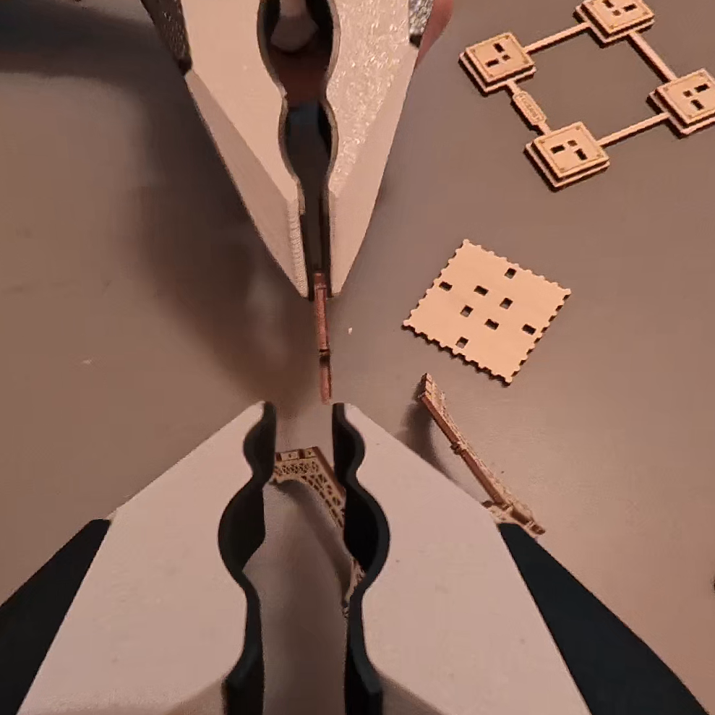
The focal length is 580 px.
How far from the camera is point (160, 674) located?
2.43 inches

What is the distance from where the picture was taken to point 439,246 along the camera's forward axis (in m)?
0.25

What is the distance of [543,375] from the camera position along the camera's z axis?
0.23 metres

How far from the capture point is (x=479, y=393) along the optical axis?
0.22 m

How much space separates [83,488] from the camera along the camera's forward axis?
0.20m

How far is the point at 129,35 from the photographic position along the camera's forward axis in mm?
313

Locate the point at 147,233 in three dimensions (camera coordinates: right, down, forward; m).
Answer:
(-0.093, -0.050, 0.258)

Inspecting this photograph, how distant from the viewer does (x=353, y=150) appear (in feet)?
0.54

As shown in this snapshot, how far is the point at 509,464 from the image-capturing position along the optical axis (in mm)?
209

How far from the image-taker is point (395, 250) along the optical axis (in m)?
0.25
